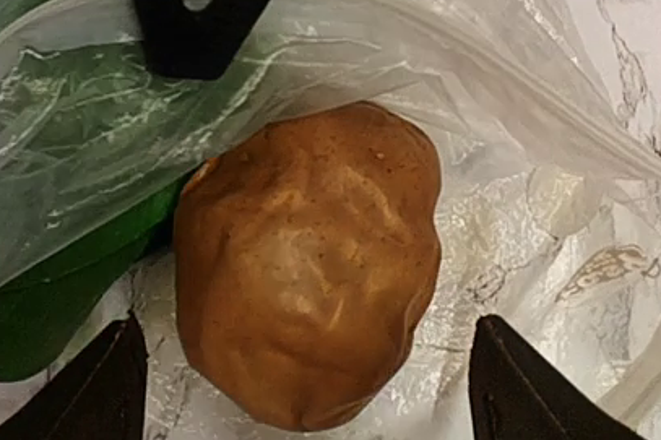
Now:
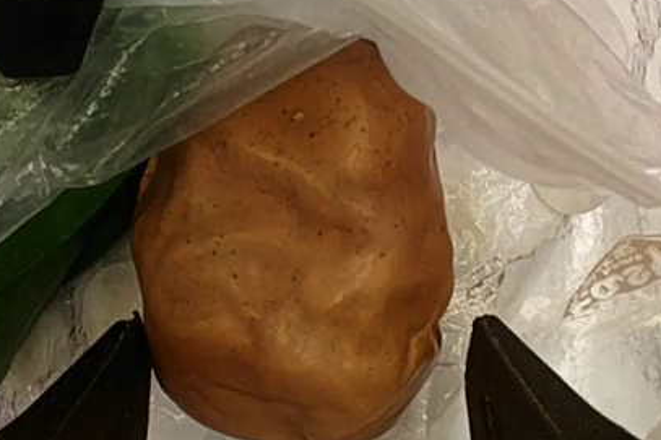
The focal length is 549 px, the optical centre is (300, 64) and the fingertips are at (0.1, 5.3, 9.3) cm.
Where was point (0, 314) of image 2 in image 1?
[84, 285]
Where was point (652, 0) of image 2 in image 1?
[637, 70]
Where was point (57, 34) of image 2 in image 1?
[210, 48]
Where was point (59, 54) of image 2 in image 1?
[207, 63]
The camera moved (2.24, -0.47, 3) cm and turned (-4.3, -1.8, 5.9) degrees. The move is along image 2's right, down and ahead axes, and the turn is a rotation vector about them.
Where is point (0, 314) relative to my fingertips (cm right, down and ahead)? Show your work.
Same point in image 1: (84, 285)
Lens distortion: too large to triangulate
Estimated depth ≈ 10.4 cm
Right of the camera ≈ -6.9 cm
Down from the camera ≈ 5.7 cm
From the fingertips = (right, down, depth) - fingertips = (-6.9, 5.7, 10.4) - (0.1, 5.3, 9.3) = (-7.0, 0.4, 1.1) cm
Between the fingers? no
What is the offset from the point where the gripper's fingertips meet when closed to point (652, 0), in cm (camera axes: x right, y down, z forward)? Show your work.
Same point in image 1: (637, 70)
Lens distortion: too large to triangulate
Estimated depth ≈ 14.8 cm
Right of the camera ≈ 11.1 cm
Down from the camera ≈ -2.0 cm
From the fingertips = (right, down, depth) - fingertips = (11.1, -2.0, 14.8) - (0.1, 5.3, 9.3) = (11.0, -7.3, 5.5) cm
Between the fingers? no
